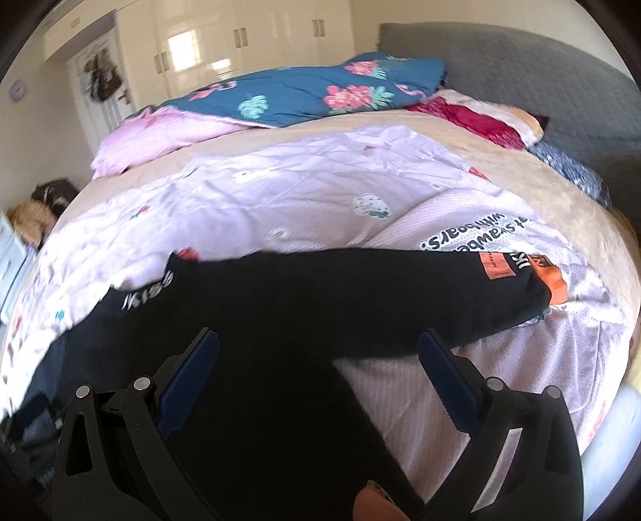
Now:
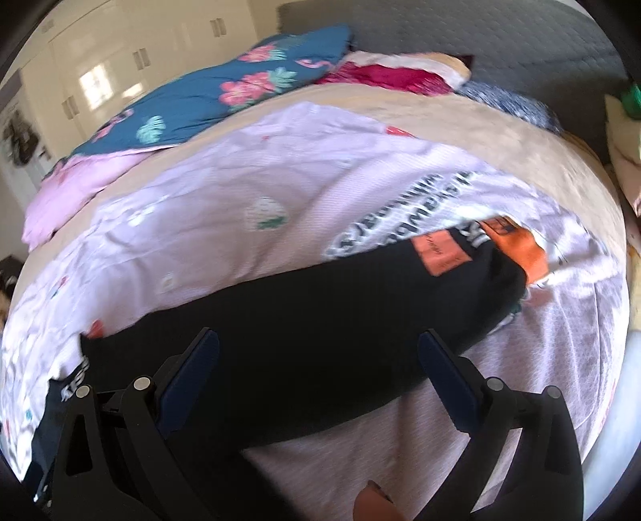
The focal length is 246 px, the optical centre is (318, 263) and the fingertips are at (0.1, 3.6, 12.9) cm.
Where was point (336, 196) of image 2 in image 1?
[429, 209]
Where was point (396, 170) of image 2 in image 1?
[474, 204]
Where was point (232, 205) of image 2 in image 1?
[343, 192]
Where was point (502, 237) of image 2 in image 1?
[539, 267]
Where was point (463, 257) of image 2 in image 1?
[510, 272]
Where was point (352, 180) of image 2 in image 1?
[441, 201]
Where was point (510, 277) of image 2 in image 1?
[540, 291]
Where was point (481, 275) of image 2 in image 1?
[521, 287]
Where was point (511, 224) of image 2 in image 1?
[548, 261]
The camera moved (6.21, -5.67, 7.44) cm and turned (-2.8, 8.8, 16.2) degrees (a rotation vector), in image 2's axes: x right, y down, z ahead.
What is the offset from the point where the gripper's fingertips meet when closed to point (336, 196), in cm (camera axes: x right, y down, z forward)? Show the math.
In image 1: (429, 209)
Lens distortion: too large to triangulate
Depth ~ 27.1 cm
Right of the camera ~ 2.0 cm
Down from the camera ~ -7.6 cm
From the fingertips = (right, down, depth) - fingertips = (2.0, -7.6, 27.1) - (0.1, 3.6, 12.9) = (1.9, -11.2, 14.2) cm
Between the fingers? no
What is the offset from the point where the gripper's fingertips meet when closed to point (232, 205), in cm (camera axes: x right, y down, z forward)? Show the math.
In image 1: (343, 192)
Lens distortion: too large to triangulate
Depth ~ 31.6 cm
Right of the camera ~ -11.8 cm
Down from the camera ~ -7.9 cm
From the fingertips = (right, down, depth) - fingertips = (-11.8, -7.9, 31.6) - (0.1, 3.6, 12.9) = (-11.9, -11.5, 18.7) cm
Between the fingers? no
